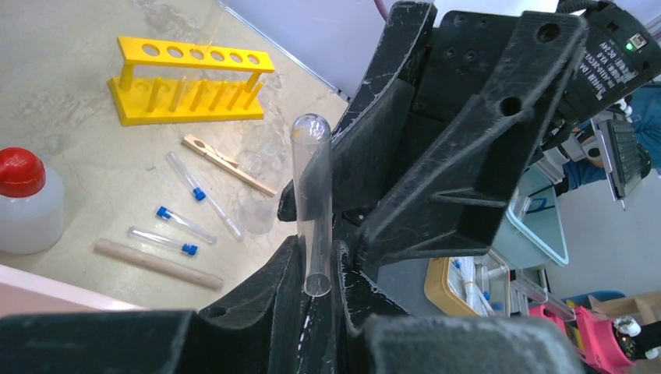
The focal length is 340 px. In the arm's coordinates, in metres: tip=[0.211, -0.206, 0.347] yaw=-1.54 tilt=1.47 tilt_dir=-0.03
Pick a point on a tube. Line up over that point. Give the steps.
Tube: pixel (310, 128)
Going straight down, the gripper lands at: (318, 243)
Gap right in the image ≈ -0.035 m
Gap up in the image ≈ 0.004 m
Image right, in the arm's axes = (cos(yaw), sin(yaw)) = (cos(-1.54), sin(-1.54)) = (0.031, -1.000)
Image up, in the arm's axes = (-sin(yaw), cos(yaw)) = (1.000, 0.031)
Move = gap right × image right + gap up × image up = -0.035 × (0.031, -1.000) + 0.004 × (1.000, 0.031) = (0.003, 0.035) m
Goal = tip + move = (0.211, -0.206) + (0.003, 0.035) = (0.214, -0.171) m
Length of the move = √(0.003² + 0.035²) = 0.035 m
Lined up before the move (within 0.02 m)? 0.035 ≥ 0.02, so no
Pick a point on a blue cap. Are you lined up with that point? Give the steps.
Blue cap: pixel (189, 248)
Going straight down, the gripper lands at: (318, 243)
Gap right in the image ≈ -0.012 m
Gap up in the image ≈ 0.123 m
Image right, in the arm's axes = (cos(yaw), sin(yaw)) = (cos(-1.54), sin(-1.54)) = (0.031, -1.000)
Image up, in the arm's axes = (-sin(yaw), cos(yaw)) = (1.000, 0.031)
Move = gap right × image right + gap up × image up = -0.012 × (0.031, -1.000) + 0.123 × (1.000, 0.031) = (0.123, 0.016) m
Goal = tip + move = (0.211, -0.206) + (0.123, 0.016) = (0.334, -0.190) m
Length of the move = √(0.123² + 0.016²) = 0.124 m
Lined up (within 0.02 m)? 0.124 ≥ 0.02, so no
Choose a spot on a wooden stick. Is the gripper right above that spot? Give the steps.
Wooden stick: pixel (106, 247)
Going straight down, the gripper lands at: (318, 243)
Gap right in the image ≈ -0.101 m
Gap up in the image ≈ 0.102 m
Image right, in the arm's axes = (cos(yaw), sin(yaw)) = (cos(-1.54), sin(-1.54)) = (0.031, -1.000)
Image up, in the arm's axes = (-sin(yaw), cos(yaw)) = (1.000, 0.031)
Move = gap right × image right + gap up × image up = -0.101 × (0.031, -1.000) + 0.102 × (1.000, 0.031) = (0.099, 0.104) m
Goal = tip + move = (0.211, -0.206) + (0.099, 0.104) = (0.310, -0.102) m
Length of the move = √(0.099² + 0.104²) = 0.144 m
Lined up (within 0.02 m)? 0.144 ≥ 0.02, so no
